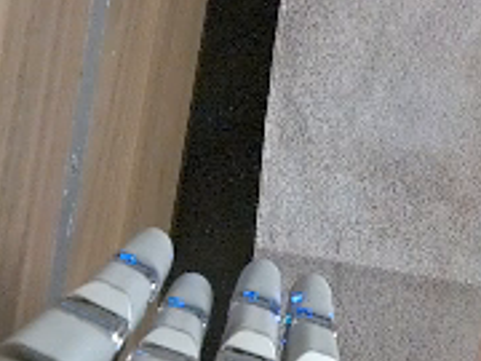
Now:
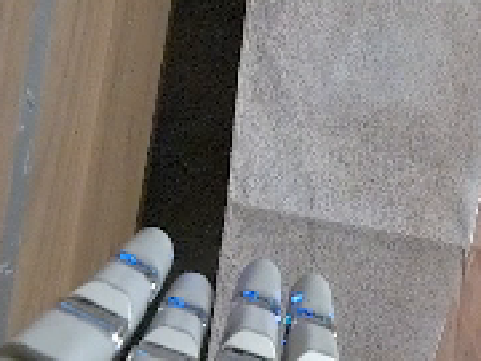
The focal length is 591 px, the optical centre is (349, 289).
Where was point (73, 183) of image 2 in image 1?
[110, 239]
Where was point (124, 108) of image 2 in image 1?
[156, 159]
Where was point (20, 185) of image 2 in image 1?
[63, 249]
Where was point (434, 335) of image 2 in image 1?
out of view
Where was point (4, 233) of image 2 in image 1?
[48, 298]
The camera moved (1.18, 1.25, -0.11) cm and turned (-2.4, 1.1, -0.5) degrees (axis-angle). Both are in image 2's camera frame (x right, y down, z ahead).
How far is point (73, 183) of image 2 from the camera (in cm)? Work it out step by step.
In image 1: (110, 239)
Lens distortion: small, but non-square pixels can throw off triangulation
Depth ≈ 29.8 cm
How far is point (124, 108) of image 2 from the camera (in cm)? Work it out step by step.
In image 1: (156, 159)
Lens distortion: small, but non-square pixels can throw off triangulation
Depth ≈ 37.1 cm
